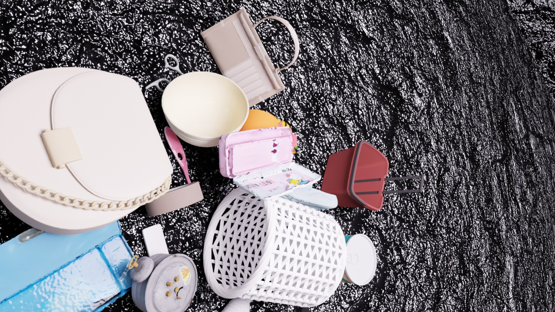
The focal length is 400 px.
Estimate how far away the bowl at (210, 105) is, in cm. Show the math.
Edges: (162, 108), (249, 108)
True size ≈ 15.8 cm
Size in the image = 249 − 162 = 87 px
Distance from the camera = focal length × true size / size in the image = 400 × 15.8 / 87 = 72.6 cm
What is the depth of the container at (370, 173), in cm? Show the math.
Edges: (323, 176), (423, 175)
True size ≈ 23.3 cm
Size in the image = √((423 − 323)² + (176 − 175)²) = 100 px
Distance from the camera = focal length × true size / size in the image = 400 × 23.3 / 100 = 93.2 cm
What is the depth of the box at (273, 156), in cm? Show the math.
Edges: (221, 174), (318, 174)
True size ≈ 17.1 cm
Size in the image = 318 − 221 = 97 px
Distance from the camera = focal length × true size / size in the image = 400 × 17.1 / 97 = 70.5 cm
